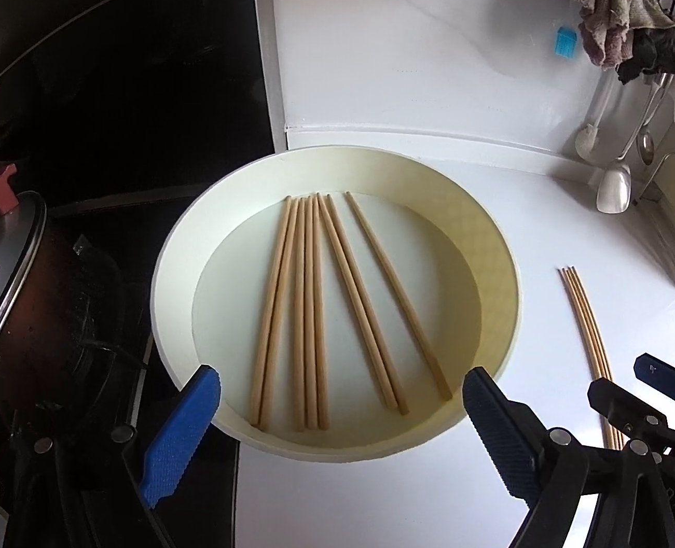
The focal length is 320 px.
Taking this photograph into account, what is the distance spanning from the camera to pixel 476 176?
414 millimetres

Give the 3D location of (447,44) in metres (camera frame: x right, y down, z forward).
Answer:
(0.134, -0.285, 0.300)

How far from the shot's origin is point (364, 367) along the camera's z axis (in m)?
0.232

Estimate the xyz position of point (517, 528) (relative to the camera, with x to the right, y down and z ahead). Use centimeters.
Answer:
(14.8, 20.9, 16.6)

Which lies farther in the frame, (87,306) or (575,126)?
(575,126)

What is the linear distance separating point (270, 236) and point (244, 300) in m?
0.074

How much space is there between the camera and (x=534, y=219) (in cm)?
36.8

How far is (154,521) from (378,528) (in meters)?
0.209

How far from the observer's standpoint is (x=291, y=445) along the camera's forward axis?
7.14 inches

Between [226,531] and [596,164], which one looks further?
[596,164]

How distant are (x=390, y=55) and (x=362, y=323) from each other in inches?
12.62

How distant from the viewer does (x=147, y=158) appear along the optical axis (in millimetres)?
343

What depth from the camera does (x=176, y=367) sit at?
17.9 centimetres

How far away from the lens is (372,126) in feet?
1.340

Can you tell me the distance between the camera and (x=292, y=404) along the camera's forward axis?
214 mm

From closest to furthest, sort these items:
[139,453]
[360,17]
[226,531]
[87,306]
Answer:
[139,453], [226,531], [87,306], [360,17]

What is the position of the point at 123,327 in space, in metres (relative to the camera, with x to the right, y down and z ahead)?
(-0.205, 0.050, 0.250)

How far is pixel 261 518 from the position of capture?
0.607 ft

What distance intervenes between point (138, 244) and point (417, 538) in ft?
1.395

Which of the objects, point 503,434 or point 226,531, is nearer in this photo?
point 503,434

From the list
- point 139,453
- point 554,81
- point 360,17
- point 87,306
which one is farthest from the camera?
point 554,81

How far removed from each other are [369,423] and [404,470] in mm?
55

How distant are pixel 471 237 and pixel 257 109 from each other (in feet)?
0.845
